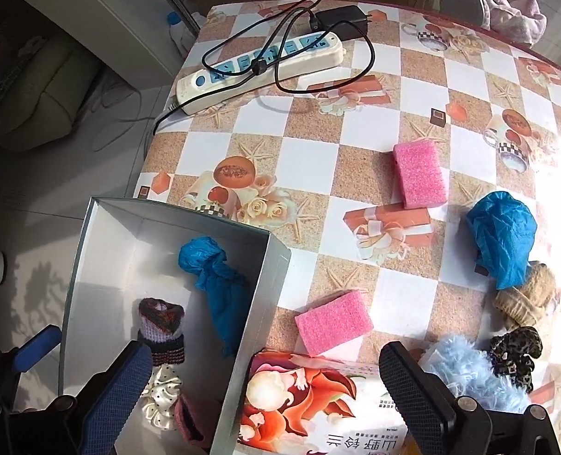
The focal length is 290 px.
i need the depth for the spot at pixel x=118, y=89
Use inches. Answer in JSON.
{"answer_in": 47.3}

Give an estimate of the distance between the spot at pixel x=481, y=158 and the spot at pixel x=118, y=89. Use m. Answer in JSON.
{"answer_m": 1.563}

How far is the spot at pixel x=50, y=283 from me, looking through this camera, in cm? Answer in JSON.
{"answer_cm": 108.0}

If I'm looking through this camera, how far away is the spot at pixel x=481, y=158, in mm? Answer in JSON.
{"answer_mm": 272}

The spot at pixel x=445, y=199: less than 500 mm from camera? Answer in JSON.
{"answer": true}

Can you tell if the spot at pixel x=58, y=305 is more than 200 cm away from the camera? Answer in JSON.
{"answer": false}

